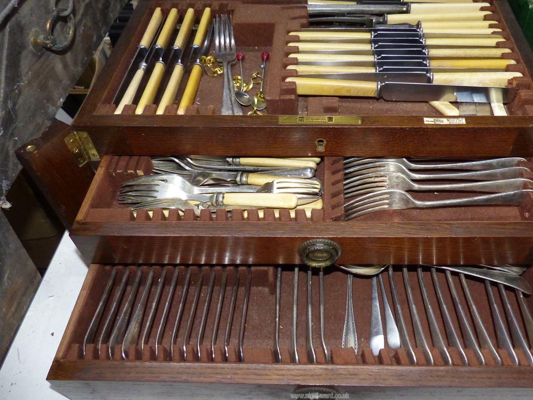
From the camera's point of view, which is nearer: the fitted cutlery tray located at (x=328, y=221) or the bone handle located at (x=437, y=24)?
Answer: The fitted cutlery tray is closer.
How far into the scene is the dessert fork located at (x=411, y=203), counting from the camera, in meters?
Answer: 0.681 m or so.
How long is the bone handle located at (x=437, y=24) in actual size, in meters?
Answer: I'd say 0.119 m.
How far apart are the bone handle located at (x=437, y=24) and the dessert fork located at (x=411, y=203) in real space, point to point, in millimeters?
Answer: That's roughly 214 mm.
